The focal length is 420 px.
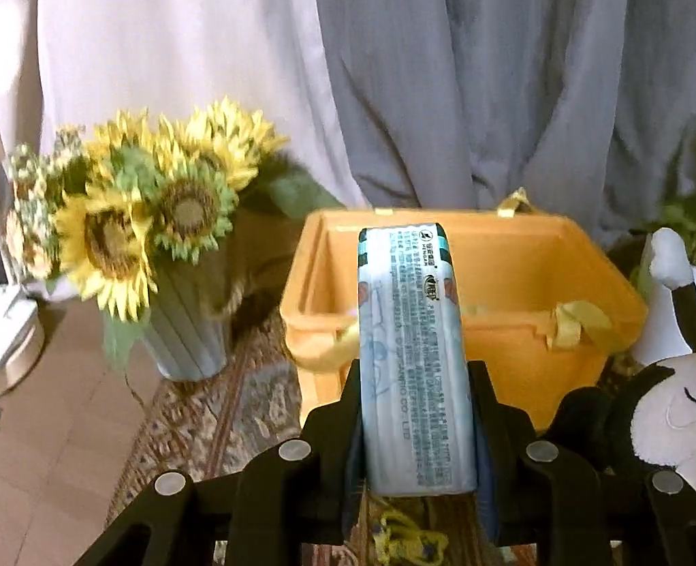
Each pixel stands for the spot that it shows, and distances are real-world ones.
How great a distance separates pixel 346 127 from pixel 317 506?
497 millimetres

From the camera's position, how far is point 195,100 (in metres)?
0.431

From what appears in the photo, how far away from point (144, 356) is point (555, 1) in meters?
0.624

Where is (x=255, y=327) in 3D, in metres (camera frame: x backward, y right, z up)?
(-0.507, -0.115, -0.055)

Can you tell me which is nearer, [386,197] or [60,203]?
[60,203]

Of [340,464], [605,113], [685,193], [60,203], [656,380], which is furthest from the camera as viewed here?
[685,193]

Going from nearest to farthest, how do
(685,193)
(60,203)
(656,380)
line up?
1. (656,380)
2. (60,203)
3. (685,193)

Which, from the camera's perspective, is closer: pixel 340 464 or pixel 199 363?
pixel 340 464

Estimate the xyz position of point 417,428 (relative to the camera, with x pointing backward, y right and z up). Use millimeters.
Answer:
(-91, 15, -33)

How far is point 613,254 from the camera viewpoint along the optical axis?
0.521 meters

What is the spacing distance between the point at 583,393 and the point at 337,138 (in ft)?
1.495

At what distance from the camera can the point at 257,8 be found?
351 millimetres

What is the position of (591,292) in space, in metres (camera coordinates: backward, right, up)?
(-0.353, 0.232, -0.011)

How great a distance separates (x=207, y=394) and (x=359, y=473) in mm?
373

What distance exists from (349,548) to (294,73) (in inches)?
17.96

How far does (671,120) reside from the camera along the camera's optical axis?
35.3cm

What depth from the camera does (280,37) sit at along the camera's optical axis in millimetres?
387

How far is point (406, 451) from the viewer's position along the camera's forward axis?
0.292 ft

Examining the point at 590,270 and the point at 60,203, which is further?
the point at 590,270

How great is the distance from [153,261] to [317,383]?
0.162m

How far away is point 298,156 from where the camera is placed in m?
0.455

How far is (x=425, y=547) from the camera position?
0.251m

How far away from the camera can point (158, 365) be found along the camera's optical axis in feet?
1.417
